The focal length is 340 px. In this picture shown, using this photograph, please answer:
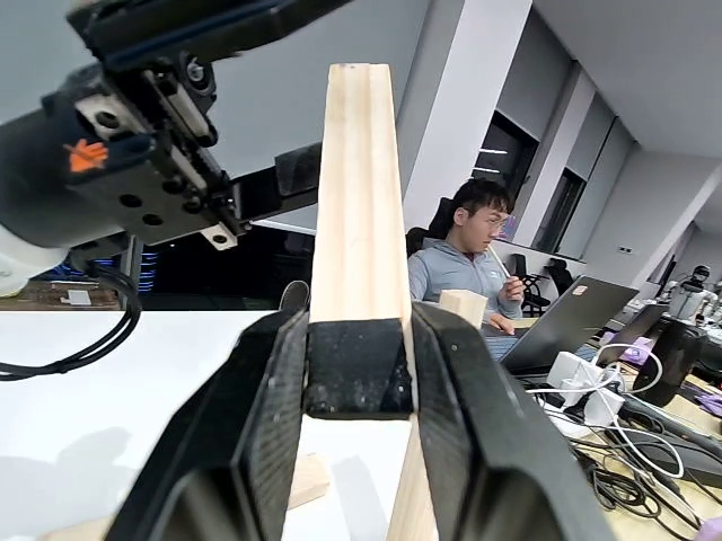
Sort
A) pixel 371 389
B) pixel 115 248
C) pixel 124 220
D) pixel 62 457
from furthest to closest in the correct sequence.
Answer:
pixel 62 457, pixel 115 248, pixel 124 220, pixel 371 389

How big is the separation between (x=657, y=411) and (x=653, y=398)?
214mm

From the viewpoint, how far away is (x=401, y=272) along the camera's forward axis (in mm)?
103

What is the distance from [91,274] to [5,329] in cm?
37.5

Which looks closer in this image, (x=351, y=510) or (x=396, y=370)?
(x=396, y=370)

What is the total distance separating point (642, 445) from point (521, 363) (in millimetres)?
218

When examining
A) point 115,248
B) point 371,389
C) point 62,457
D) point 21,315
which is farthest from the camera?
point 21,315

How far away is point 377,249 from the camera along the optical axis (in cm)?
10.8

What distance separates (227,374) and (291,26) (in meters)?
0.09

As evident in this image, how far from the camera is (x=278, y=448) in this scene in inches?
2.54

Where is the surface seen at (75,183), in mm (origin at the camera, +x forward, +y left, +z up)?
(112, 94, 35)

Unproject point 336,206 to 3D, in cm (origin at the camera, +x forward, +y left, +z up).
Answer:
(11.7, 0.8, 2.9)

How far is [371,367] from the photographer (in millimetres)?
87

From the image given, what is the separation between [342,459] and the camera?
378 millimetres

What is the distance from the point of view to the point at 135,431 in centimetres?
33.9

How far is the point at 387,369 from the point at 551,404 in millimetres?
653

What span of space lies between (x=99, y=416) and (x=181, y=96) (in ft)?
1.17

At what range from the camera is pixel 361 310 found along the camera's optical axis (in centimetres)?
9.7

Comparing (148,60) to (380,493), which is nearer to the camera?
(148,60)

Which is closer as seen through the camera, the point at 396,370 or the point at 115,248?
the point at 396,370

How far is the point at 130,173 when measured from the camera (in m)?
0.11

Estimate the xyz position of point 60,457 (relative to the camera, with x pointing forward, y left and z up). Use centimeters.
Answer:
(29.2, 25.9, -14.4)

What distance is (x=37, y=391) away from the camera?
1.138 ft
